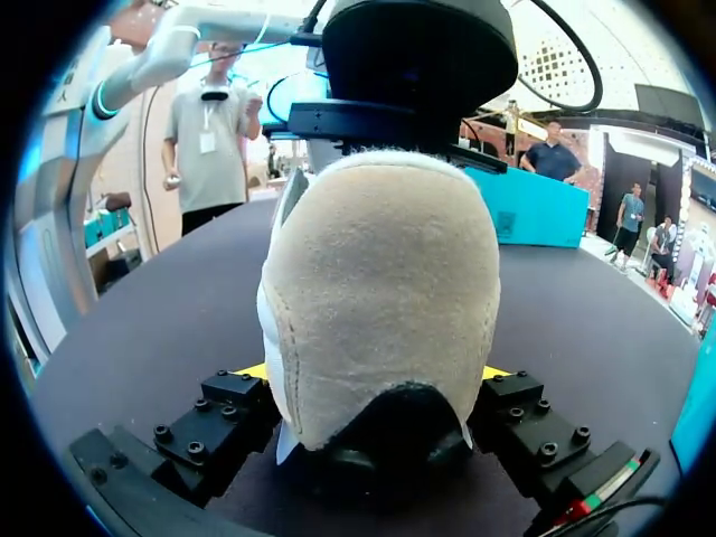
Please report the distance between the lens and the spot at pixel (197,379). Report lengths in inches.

4.6 inches

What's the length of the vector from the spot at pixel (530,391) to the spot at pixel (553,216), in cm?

45.7 centimetres

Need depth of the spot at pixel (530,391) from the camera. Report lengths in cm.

6.4 centimetres

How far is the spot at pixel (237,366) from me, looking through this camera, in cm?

13.5 centimetres

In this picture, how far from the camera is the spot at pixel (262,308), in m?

0.061 metres

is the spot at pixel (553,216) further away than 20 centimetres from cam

yes

